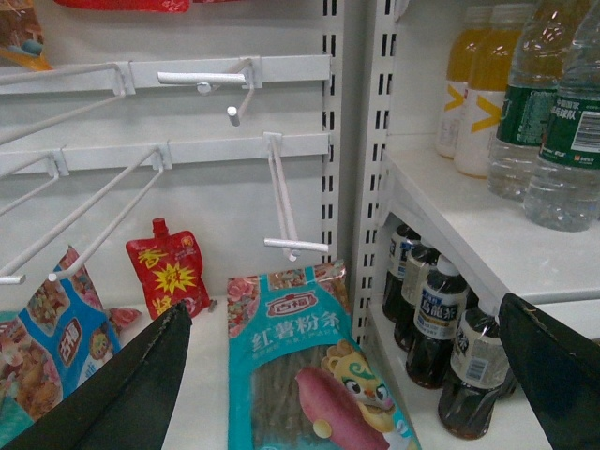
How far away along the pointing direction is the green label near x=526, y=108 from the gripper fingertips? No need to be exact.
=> 298 millimetres.
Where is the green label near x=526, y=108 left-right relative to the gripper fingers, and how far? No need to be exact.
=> 205 millimetres to the right.
